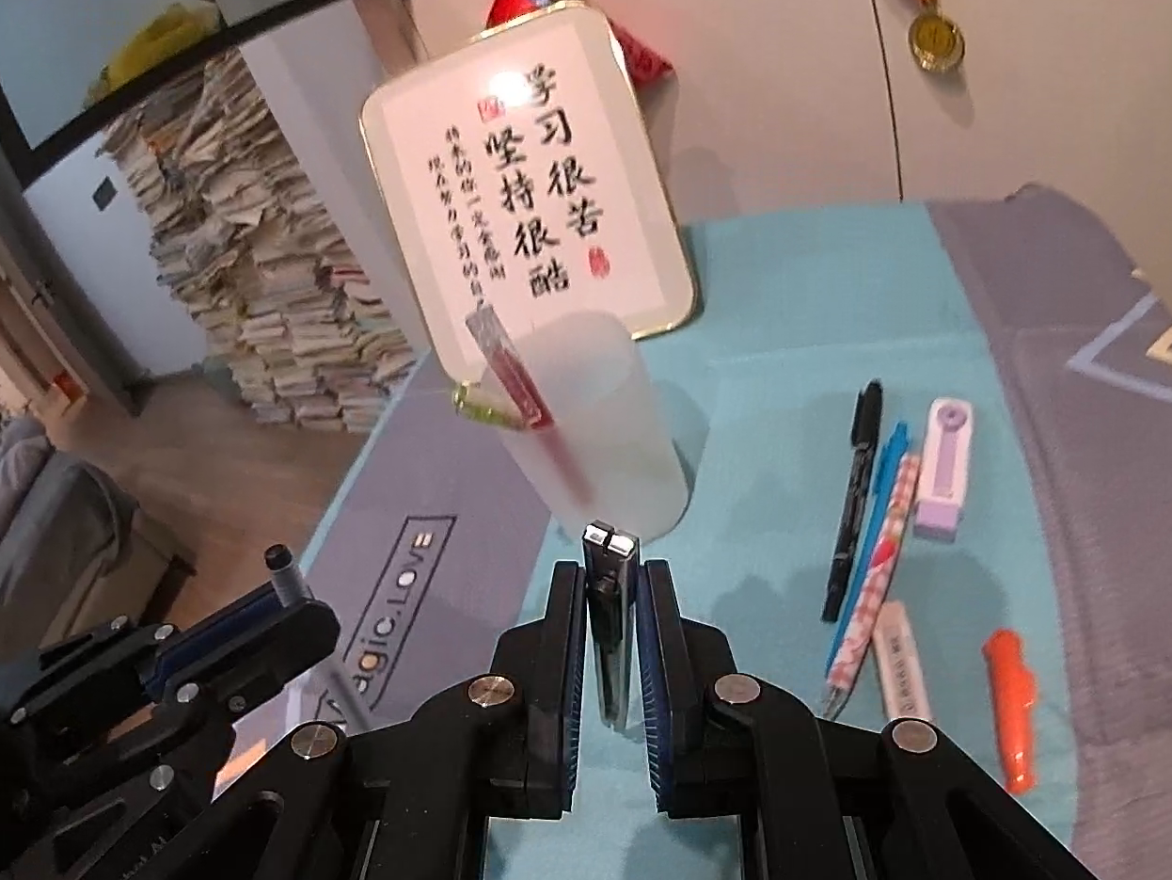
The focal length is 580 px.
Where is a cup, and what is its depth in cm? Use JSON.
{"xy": [604, 435], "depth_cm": 23.0}
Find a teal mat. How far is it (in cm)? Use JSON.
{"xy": [801, 312], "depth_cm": 36.3}
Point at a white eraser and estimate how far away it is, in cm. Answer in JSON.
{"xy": [905, 661], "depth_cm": 18.9}
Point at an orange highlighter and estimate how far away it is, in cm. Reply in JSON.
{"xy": [1013, 708], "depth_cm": 15.6}
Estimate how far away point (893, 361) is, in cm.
30.8
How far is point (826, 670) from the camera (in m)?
0.207
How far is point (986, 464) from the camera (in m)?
0.242
